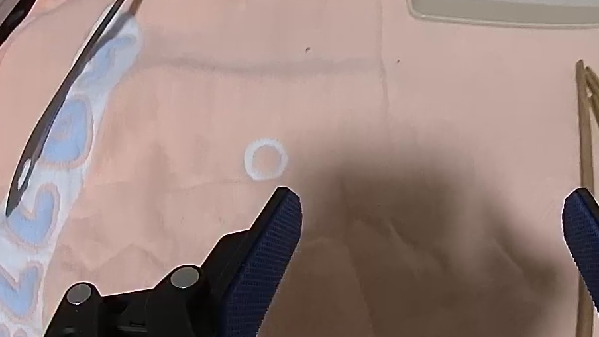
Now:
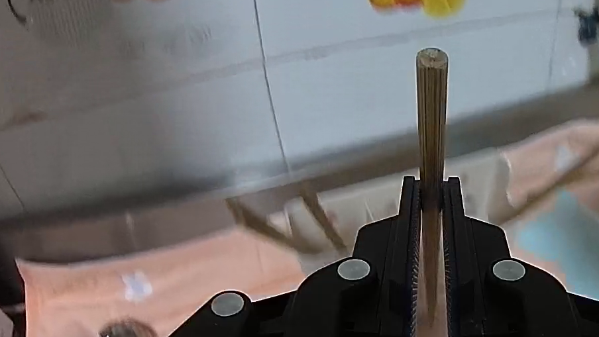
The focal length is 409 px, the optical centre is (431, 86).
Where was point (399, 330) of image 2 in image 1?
on the gripper
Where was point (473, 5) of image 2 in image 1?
out of view
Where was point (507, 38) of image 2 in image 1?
out of view
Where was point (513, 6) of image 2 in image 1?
out of view
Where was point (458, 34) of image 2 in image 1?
out of view
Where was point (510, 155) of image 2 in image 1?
out of view
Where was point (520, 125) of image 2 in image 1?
out of view
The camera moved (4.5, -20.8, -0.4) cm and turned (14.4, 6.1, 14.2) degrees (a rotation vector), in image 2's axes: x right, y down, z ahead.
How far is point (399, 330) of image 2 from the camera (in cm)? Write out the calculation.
Match in image 1: it moves with the camera, so can't triangulate
Depth by eye: about 6.7 cm
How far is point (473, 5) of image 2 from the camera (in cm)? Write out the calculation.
Match in image 1: out of view, so can't triangulate
Depth by eye: about 40.5 cm
